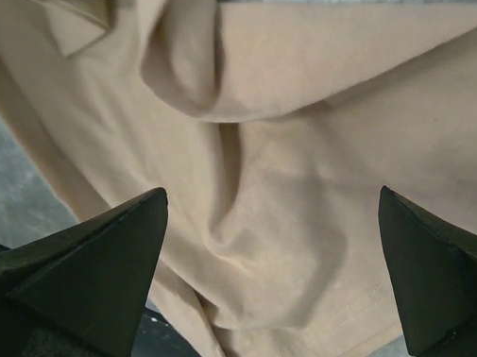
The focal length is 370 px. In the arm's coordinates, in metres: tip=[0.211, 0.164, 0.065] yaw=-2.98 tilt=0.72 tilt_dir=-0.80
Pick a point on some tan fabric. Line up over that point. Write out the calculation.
Tan fabric: at (441, 102)
Going straight down, the gripper lands at: (320, 160)
Offset right in the picture: about 0.055 m
Offset up in the picture: about 0.035 m
Picture right, in the arm's axes = (cos(yaw), sin(yaw)) = (cos(-2.98), sin(-2.98)) = (-0.987, -0.161)
Picture up, in the arm's axes = (-sin(yaw), cos(yaw)) = (0.161, -0.987)
Move = offset right * picture right + offset up * picture up = 0.055 * (-0.987, -0.161) + 0.035 * (0.161, -0.987) = (-0.049, -0.043) m
New position = tip + move = (0.211, 0.164) + (-0.049, -0.043) = (0.162, 0.121) m
Length of the move = sqrt((-0.049)^2 + (-0.043)^2) = 0.065 m
Lined up before moving (within 0.02 m)? 0.065 >= 0.02, so no
